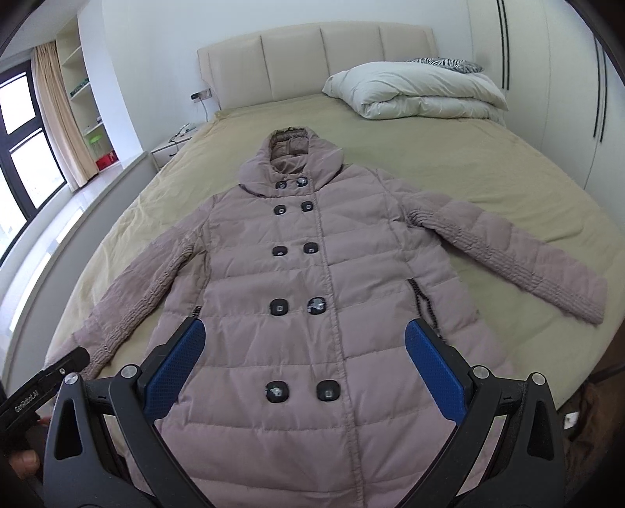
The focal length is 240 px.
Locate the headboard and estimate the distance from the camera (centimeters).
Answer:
(313, 59), 124.7 centimeters

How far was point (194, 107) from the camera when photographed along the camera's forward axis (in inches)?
60.01

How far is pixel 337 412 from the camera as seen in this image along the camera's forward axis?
0.632 feet

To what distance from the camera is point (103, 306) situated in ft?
1.033

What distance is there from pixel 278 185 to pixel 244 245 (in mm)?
178

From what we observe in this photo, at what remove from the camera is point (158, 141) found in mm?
1549

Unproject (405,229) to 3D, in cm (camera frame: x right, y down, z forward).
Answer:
(14.4, -3.8, 35.4)

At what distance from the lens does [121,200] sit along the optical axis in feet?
3.909

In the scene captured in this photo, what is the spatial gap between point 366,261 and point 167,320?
0.979 feet

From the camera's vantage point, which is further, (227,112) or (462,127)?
(227,112)

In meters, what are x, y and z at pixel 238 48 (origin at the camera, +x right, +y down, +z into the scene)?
(-0.498, -1.426, 1.167)

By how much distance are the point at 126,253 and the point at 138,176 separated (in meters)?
1.355

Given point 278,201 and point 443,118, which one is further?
point 443,118

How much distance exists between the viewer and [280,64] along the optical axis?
126.6 centimetres

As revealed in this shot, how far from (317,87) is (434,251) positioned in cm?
156.9

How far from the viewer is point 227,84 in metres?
1.338

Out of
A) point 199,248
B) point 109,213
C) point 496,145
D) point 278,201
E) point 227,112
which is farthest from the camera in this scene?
point 227,112

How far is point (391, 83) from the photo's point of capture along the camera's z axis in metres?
0.764
